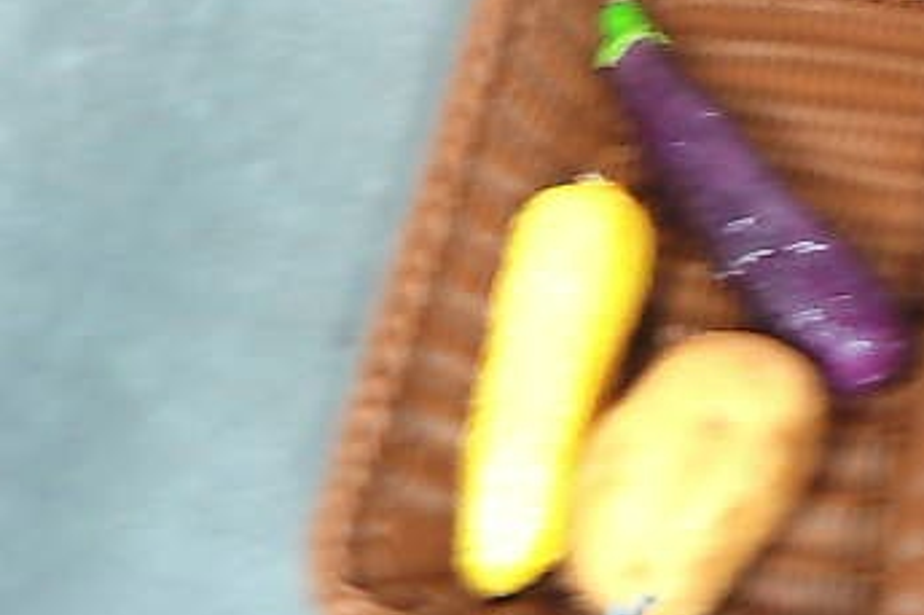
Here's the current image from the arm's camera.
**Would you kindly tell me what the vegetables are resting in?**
They are resting in a brown woven basket.

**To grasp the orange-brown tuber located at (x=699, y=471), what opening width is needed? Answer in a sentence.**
The orange-brown tuber located at (x=699, y=471) measures 5.9 cm across.

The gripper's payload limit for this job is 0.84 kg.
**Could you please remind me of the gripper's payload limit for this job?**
0.84 kg

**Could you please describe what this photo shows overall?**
A brown woven basket holds a long purple eggplant, a long yellow vegetable and a tan, potato-like item. The basket rests on a plain pale blue-grey surface, and the picture is somewhat blurry.

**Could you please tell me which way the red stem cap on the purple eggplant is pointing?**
The cap is green, pointing up.

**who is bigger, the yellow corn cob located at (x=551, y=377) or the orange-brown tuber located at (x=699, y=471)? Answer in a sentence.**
Regardless of how they appear in the image, the bigger of the yellow corn cob located at (x=551, y=377) and the orange-brown tuber located at (x=699, y=471) is the yellow corn cob.

